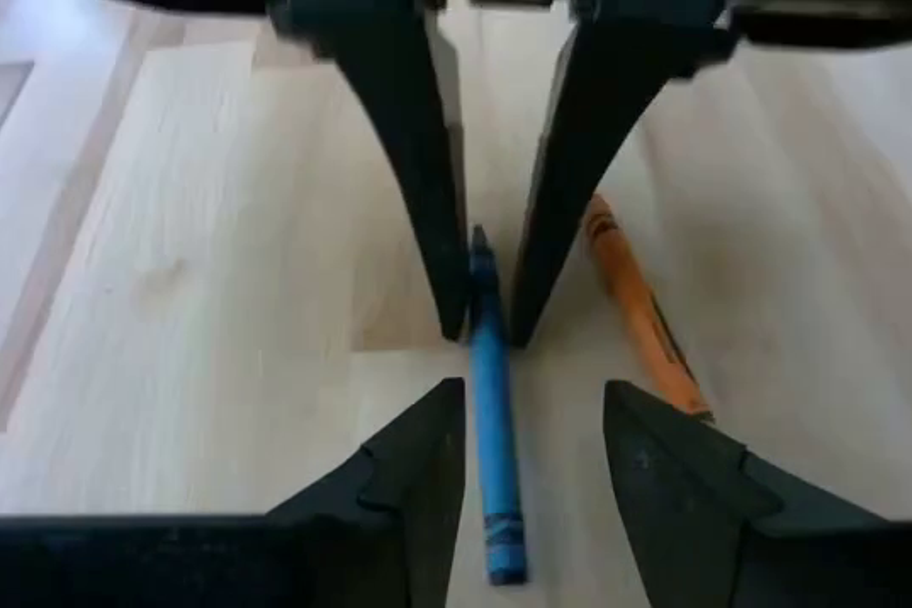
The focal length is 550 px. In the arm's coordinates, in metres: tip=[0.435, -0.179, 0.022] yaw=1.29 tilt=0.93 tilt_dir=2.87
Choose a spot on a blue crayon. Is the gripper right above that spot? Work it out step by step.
Blue crayon: at (506, 556)
Going straight down, the gripper lands at: (533, 442)
Gap right in the image ≈ -0.006 m
Gap up in the image ≈ -0.026 m
Image right, in the arm's axes = (cos(yaw), sin(yaw)) = (cos(1.29), sin(1.29)) = (0.277, 0.961)
Image up, in the arm's axes = (-sin(yaw), cos(yaw)) = (-0.961, 0.277)
Move = gap right × image right + gap up × image up = -0.006 × (0.277, 0.961) + (-0.026) × (-0.961, 0.277) = (0.023, -0.013) m
Target = tip + move = (0.435, -0.179) + (0.023, -0.013) = (0.458, -0.192) m
Length of the move = √(0.023² + (-0.013)²) = 0.026 m
Lined up (within 0.02 m)? 0.026 ≥ 0.02, so no
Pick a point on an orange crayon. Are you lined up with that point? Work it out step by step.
Orange crayon: at (627, 286)
Going straight down, the gripper lands at: (533, 442)
Gap right in the image ≈ 0.026 m
Gap up in the image ≈ 0.039 m
Image right, in the arm's axes = (cos(yaw), sin(yaw)) = (cos(1.29), sin(1.29)) = (0.277, 0.961)
Image up, in the arm's axes = (-sin(yaw), cos(yaw)) = (-0.961, 0.277)
Move = gap right × image right + gap up × image up = 0.026 × (0.277, 0.961) + 0.039 × (-0.961, 0.277) = (-0.030, 0.036) m
Target = tip + move = (0.435, -0.179) + (-0.030, 0.036) = (0.405, -0.143) m
Length of the move = √((-0.030)² + 0.036²) = 0.047 m
Lined up (within 0.02 m)? 0.047 ≥ 0.02, so no
